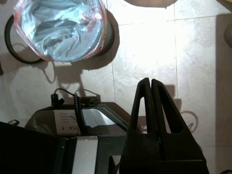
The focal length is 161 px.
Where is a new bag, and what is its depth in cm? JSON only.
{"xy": [60, 30], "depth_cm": 59.4}
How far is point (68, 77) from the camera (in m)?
0.817
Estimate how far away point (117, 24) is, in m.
0.744
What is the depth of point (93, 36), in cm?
50.2
